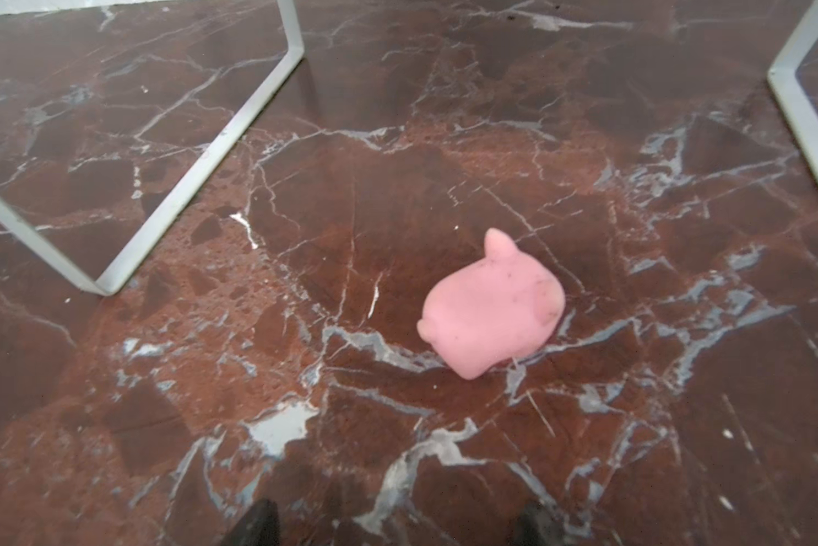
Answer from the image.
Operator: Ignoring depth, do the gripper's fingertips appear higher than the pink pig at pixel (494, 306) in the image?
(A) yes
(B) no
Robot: (B) no
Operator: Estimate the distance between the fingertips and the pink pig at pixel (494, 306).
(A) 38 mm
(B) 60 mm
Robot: (B) 60 mm
